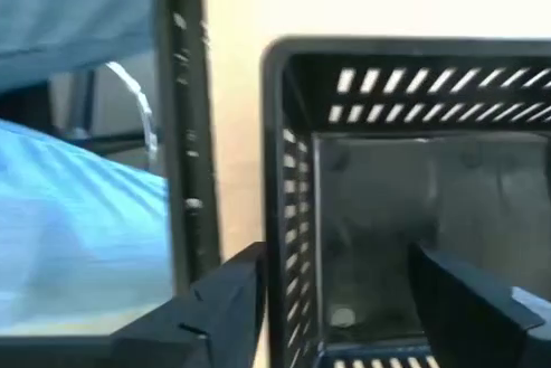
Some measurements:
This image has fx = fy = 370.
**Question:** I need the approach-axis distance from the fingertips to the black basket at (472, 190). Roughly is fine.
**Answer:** 44 millimeters or so.

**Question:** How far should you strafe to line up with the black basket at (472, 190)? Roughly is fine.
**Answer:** Looks like 53 millimeters right.

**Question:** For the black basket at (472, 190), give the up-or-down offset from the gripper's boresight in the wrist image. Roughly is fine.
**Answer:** Around 9 millimeters up, I think.

